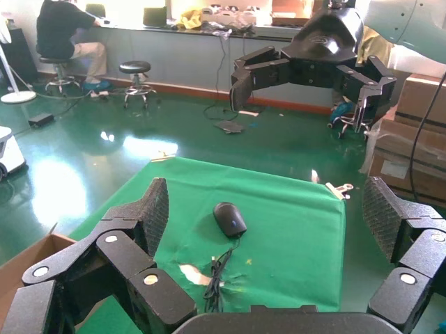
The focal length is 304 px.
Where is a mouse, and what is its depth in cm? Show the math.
Pixel: (230, 218)
Edges: (218, 226), (241, 214)
Size in the image = sqrt((241 - 218)**2 + (226 - 214)**2) = 26 px
Actual size ~ 5.9 cm
Depth = focal length * actual size / size in the image = 304 * 5.9 / 26 = 69.0 cm
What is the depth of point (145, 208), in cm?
12.5
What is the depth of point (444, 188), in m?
1.919
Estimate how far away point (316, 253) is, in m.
0.659
